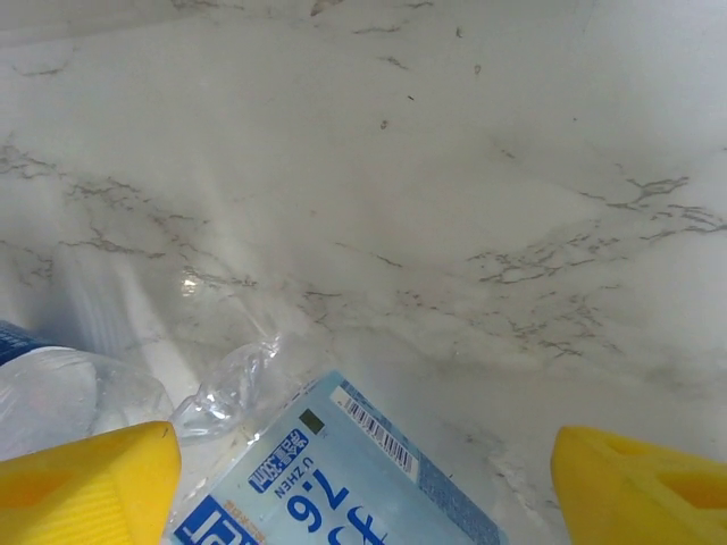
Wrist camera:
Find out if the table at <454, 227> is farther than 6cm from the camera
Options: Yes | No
Yes
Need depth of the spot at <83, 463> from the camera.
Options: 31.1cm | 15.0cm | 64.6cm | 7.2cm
7.2cm
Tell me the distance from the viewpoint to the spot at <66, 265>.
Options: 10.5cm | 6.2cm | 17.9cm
17.9cm
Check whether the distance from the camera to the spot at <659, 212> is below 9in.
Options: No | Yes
Yes
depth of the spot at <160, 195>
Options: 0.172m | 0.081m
0.172m
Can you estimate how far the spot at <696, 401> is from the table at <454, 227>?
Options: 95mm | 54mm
95mm
